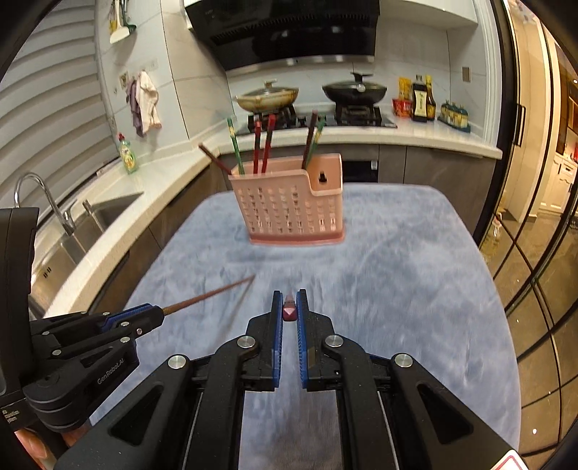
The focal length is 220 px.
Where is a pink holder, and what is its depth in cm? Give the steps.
Location: (289, 204)
Endpoints: (239, 205), (342, 197)
Apparent size = sqrt((342 - 239)**2 + (205 - 197)**2) = 103 px
Real size ~ 18.0 cm
Depth = focal length * real size / apparent size = 220 * 18.0 / 103 = 38.4 cm
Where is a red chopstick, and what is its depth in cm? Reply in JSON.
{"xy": [270, 126], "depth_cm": 27.6}
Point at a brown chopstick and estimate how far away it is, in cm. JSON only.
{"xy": [205, 150], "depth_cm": 31.5}
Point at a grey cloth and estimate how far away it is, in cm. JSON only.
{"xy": [408, 283], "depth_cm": 31.1}
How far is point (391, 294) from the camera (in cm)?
30.3
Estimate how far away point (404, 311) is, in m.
0.276
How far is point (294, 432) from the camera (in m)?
0.184
